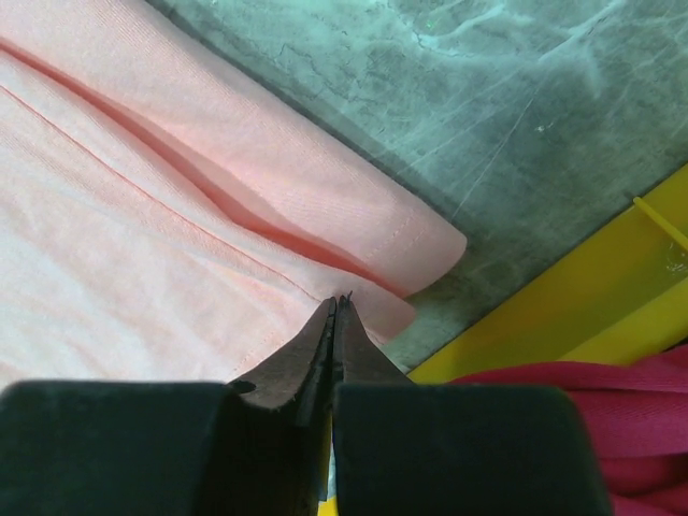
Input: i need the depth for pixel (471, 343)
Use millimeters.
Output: 178
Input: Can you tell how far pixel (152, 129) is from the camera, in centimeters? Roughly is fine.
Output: 13
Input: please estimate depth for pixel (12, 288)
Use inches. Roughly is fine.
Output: 7
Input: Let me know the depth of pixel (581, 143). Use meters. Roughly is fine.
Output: 0.14
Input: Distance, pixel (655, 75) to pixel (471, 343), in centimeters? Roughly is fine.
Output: 11
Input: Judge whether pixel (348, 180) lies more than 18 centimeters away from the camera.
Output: no
